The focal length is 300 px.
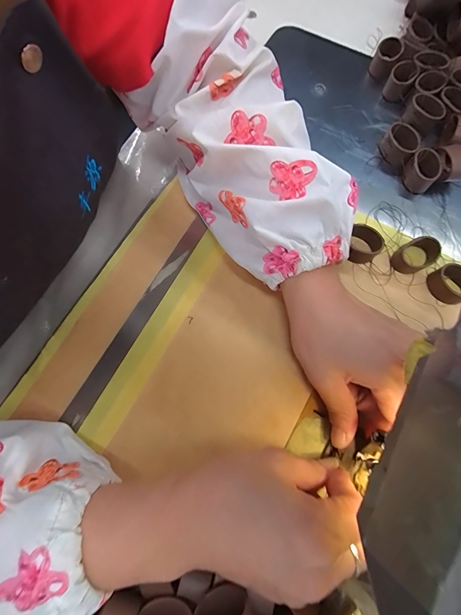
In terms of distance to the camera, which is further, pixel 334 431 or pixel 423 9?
pixel 423 9

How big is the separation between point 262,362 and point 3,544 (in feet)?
0.57

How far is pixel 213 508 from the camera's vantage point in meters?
0.15

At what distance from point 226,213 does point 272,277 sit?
6.1 cm

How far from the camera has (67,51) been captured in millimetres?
147

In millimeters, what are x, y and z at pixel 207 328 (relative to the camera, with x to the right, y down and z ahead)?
(-18, 17, 233)

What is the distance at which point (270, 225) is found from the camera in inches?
7.41

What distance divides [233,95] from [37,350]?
0.765ft

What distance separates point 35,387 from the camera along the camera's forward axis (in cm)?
22.3

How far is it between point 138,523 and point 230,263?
7.14 inches

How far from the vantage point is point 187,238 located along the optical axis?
0.830 ft

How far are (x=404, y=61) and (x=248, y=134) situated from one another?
21.9cm

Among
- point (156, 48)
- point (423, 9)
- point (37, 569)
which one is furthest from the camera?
point (423, 9)

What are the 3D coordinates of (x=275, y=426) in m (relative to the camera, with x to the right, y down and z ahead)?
(0.032, 0.086, 0.214)

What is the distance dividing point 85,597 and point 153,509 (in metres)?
0.05

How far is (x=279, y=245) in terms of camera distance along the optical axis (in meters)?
0.19

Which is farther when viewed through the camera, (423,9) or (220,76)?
(423,9)

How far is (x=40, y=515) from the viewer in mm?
143

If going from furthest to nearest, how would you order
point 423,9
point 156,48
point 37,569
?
point 423,9
point 156,48
point 37,569

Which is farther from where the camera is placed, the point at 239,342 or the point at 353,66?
the point at 353,66

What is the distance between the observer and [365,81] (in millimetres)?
306

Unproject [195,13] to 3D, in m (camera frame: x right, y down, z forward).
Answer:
(-0.021, -0.175, 0.176)

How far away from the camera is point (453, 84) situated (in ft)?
0.89
